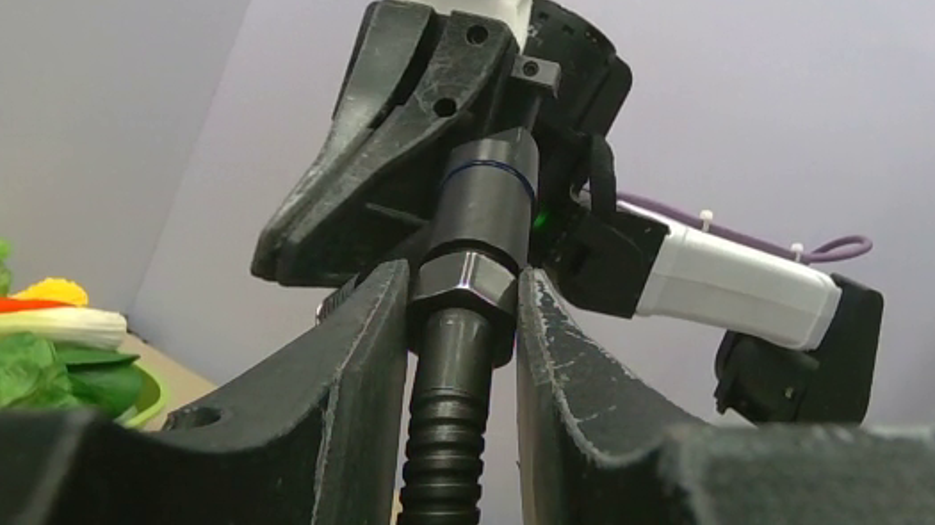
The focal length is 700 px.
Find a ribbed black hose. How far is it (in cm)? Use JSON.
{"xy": [439, 518], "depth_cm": 10.8}
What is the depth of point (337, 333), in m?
0.102
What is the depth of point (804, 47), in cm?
79.4
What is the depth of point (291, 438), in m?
0.063
